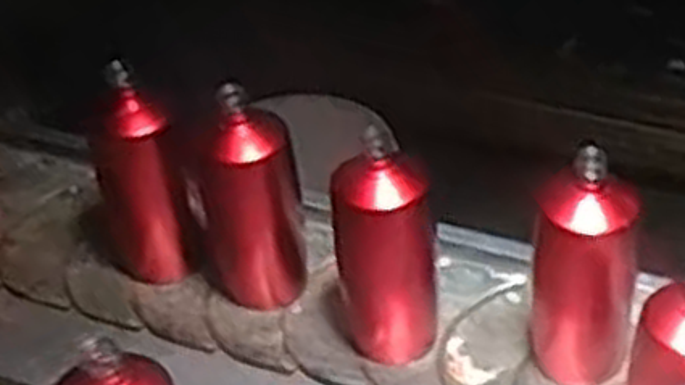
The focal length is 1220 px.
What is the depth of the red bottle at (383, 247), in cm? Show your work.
Edge pixels: (375, 129), (395, 367)
Real size ≈ 19.9 cm
Apparent size = sqrt((395 - 375)^2 + (367 - 129)^2) = 239 px
Depth = focal length * real size / apparent size = 1220 * 19.9 / 239 = 101.6 cm
